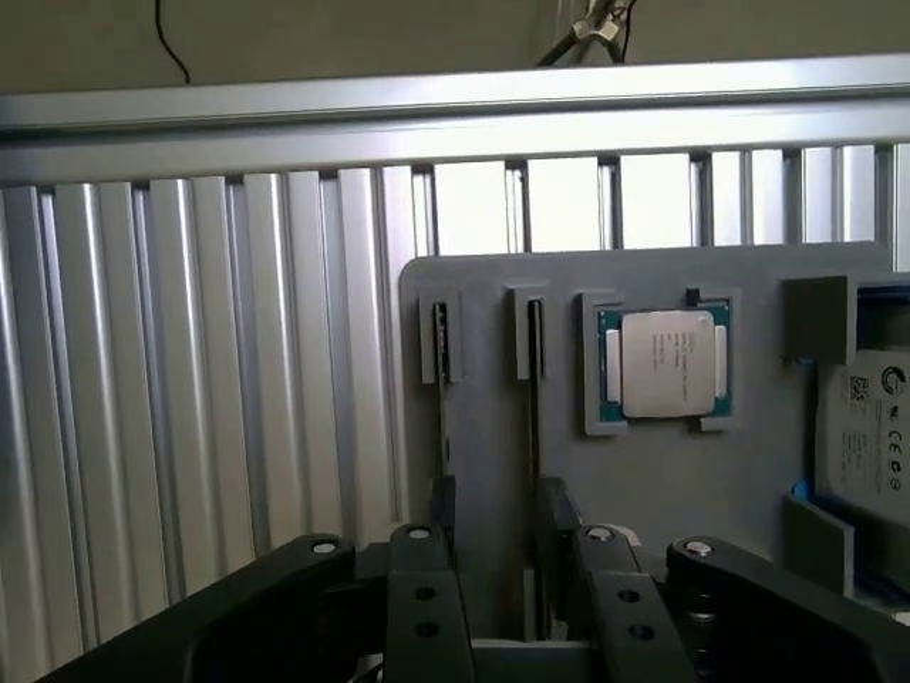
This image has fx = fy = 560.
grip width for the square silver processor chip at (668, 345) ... 3.7 centimeters.
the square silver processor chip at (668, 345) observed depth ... 22.3 centimeters.
